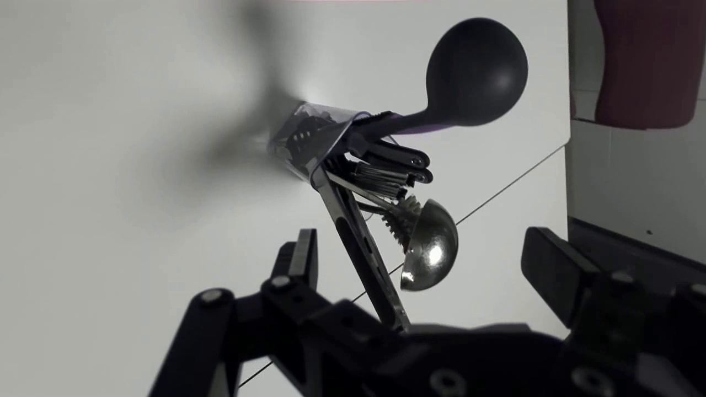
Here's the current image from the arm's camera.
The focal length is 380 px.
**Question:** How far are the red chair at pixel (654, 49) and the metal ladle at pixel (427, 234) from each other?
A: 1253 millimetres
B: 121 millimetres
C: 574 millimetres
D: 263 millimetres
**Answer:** A: 1253 millimetres

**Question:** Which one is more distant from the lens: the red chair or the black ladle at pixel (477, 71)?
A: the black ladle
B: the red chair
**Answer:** B: the red chair

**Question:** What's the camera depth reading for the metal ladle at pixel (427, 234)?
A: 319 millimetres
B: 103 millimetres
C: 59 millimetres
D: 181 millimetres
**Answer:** A: 319 millimetres

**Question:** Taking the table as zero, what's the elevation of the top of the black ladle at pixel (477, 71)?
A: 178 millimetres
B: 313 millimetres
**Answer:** B: 313 millimetres

